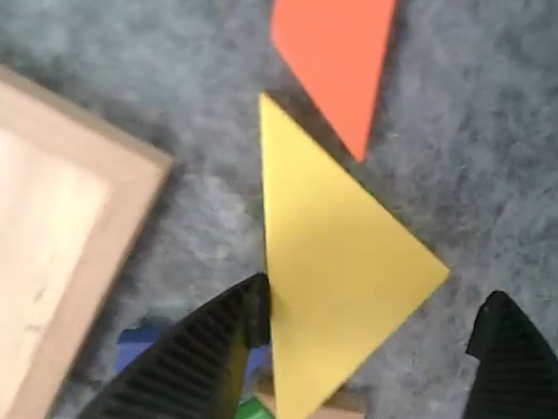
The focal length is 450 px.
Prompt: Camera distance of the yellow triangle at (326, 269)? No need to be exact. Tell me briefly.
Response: Approximately 12 cm.

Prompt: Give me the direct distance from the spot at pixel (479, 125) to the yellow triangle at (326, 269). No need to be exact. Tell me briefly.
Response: Around 5 cm, point to point.

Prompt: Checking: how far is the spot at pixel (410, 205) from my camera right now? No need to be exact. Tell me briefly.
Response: 13 cm from the camera.

